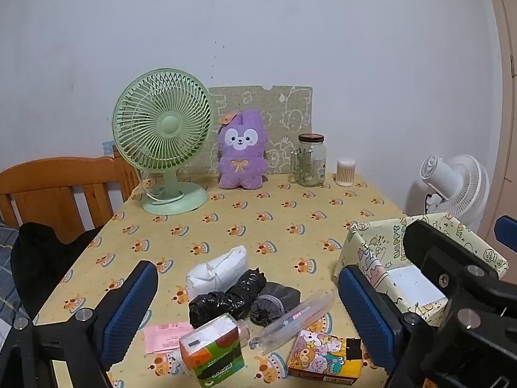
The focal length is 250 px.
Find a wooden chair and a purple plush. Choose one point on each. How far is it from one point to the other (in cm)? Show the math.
Wooden chair: pixel (54, 191), depth ≈ 73.9 cm
Purple plush: pixel (241, 156), depth ≈ 65.7 cm
Difference in the image plane ≈ 72.2 cm
Depth difference = 73.9 - 65.7 = 8.2 cm
Straight-line distance = sqrt(difference in the image plane^2 + depth difference^2) = sqrt(72.2^2 + 8.2^2) = 72.7 cm
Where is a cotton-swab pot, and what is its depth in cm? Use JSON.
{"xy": [344, 171], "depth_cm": 66.8}
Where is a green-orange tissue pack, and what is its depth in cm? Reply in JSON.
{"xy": [211, 355], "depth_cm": 18.1}
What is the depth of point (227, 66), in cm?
65.6
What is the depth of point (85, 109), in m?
0.663
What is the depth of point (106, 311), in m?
0.072
